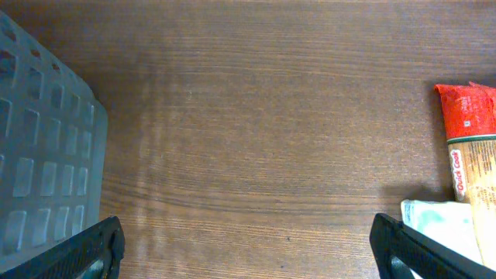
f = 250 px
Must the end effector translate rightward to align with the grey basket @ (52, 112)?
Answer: No
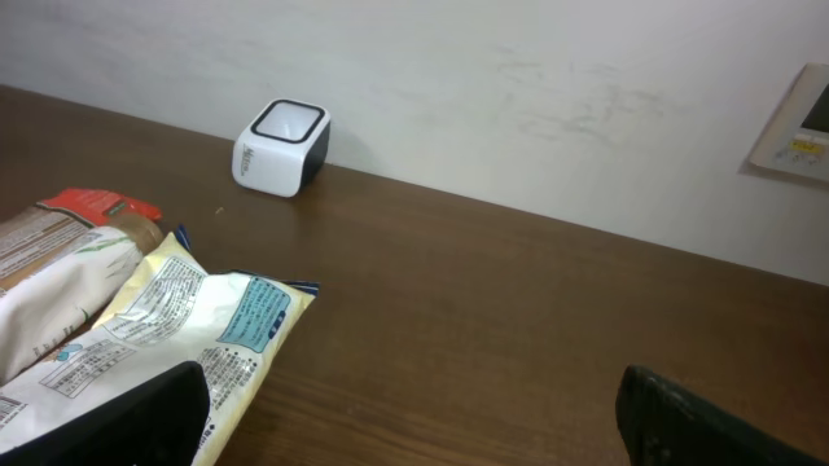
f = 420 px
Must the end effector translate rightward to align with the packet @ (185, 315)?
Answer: No
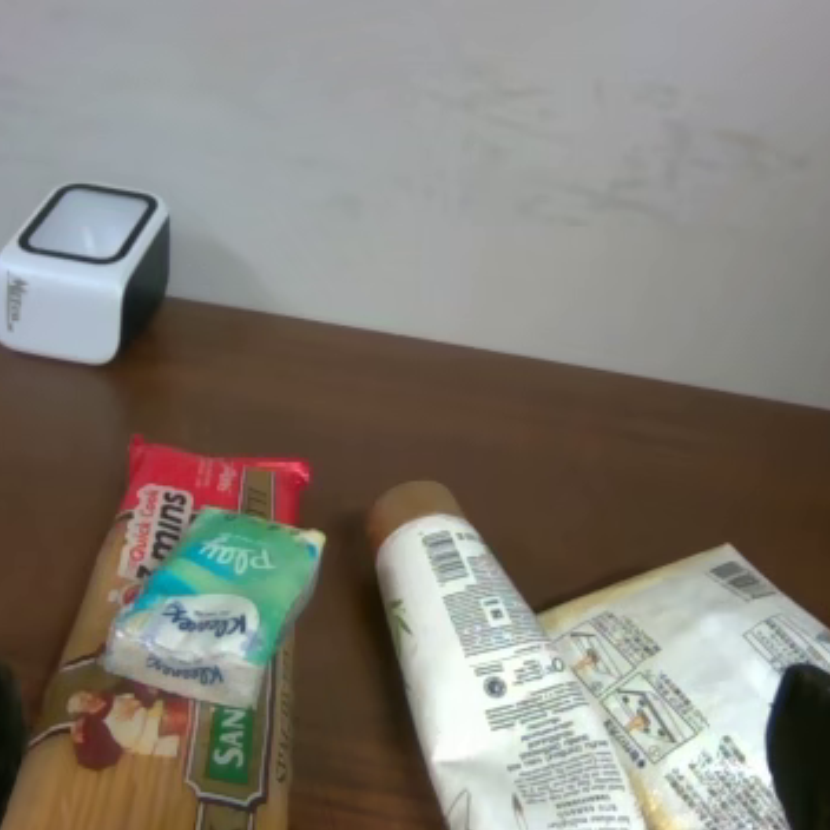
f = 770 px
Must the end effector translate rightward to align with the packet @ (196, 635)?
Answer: No
